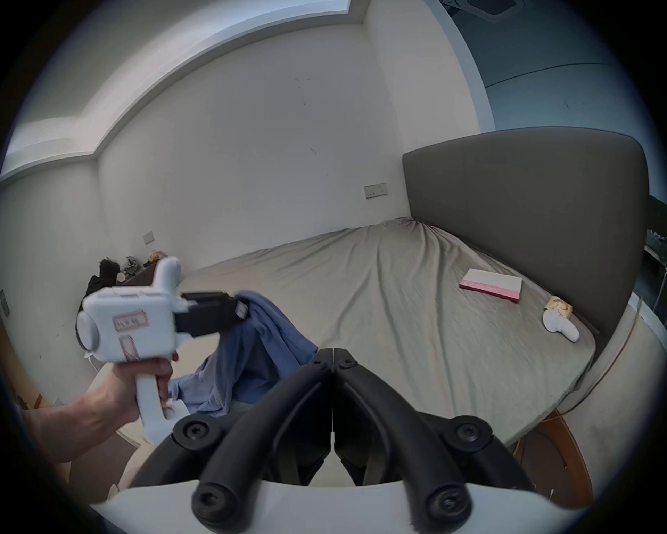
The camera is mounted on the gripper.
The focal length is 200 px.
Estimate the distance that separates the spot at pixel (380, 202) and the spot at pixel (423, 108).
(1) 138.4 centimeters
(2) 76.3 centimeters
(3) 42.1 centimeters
2
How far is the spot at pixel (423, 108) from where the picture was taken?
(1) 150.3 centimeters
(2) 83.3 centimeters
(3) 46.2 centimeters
2
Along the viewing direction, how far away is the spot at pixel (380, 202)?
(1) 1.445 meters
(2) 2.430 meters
1
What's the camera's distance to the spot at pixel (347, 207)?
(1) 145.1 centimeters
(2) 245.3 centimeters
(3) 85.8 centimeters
1
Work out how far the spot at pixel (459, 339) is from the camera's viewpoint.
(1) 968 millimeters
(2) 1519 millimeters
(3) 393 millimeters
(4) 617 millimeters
3
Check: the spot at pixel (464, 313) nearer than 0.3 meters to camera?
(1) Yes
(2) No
2
